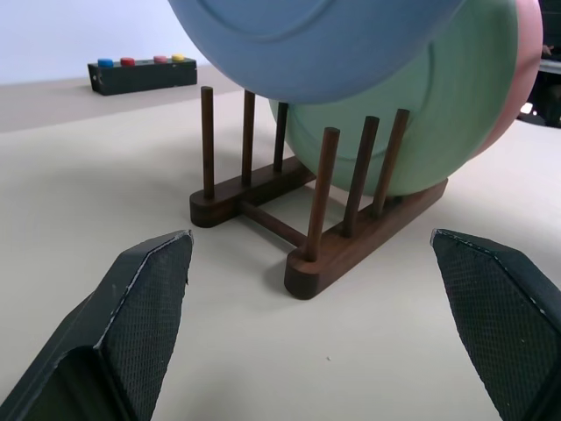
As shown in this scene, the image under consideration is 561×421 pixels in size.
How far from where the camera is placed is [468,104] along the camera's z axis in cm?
20.7

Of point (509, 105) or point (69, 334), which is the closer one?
point (69, 334)

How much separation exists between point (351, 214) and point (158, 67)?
1.546ft

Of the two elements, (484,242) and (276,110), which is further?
(276,110)

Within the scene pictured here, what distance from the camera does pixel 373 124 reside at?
19.4 cm

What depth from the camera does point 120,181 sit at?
292 mm

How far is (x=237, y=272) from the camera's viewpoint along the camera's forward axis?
21.5 centimetres

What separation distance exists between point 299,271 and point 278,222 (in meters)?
0.057

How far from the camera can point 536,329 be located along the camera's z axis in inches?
2.44

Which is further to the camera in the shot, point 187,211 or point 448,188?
point 448,188

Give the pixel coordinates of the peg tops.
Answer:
[247,97]

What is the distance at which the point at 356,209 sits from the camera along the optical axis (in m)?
0.220

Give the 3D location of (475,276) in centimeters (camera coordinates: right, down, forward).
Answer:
(4.6, 1.5, 8.1)

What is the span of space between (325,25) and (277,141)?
0.147m

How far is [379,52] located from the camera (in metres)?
0.154

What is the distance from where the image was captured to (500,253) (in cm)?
7.6

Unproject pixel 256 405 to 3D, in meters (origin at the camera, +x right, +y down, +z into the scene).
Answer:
(-0.010, 0.078, 0.140)
